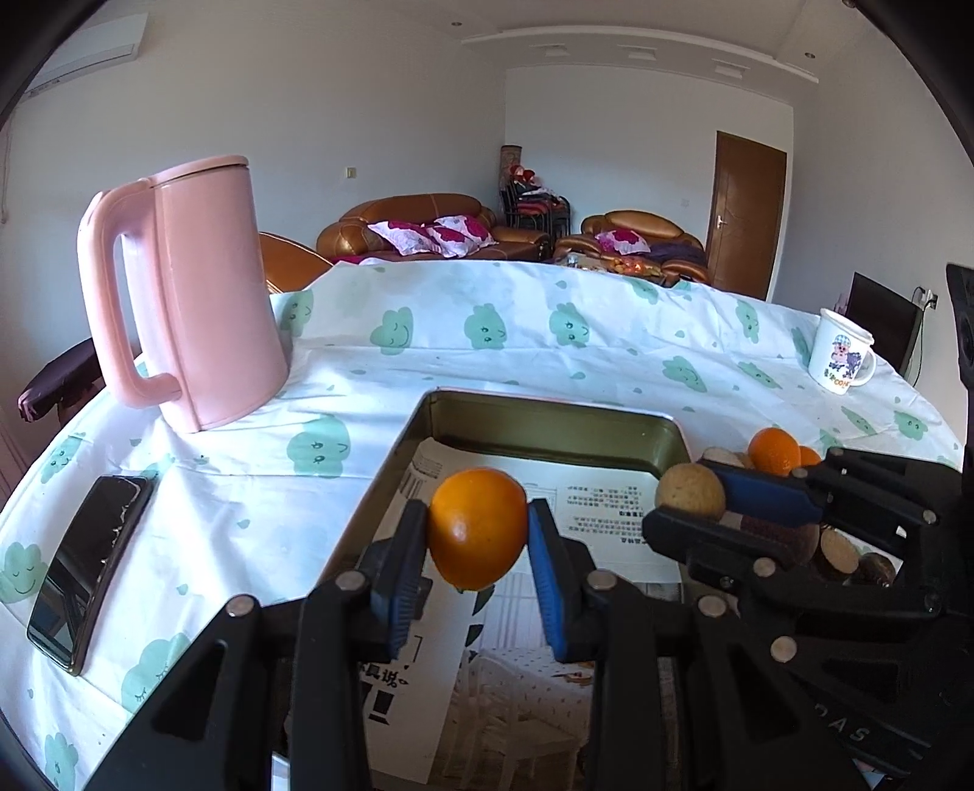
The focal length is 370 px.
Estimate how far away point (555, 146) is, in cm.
353.6
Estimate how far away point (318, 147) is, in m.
1.95
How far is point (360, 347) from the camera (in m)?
0.35
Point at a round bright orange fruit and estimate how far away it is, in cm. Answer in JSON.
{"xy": [476, 536], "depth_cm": 10.4}
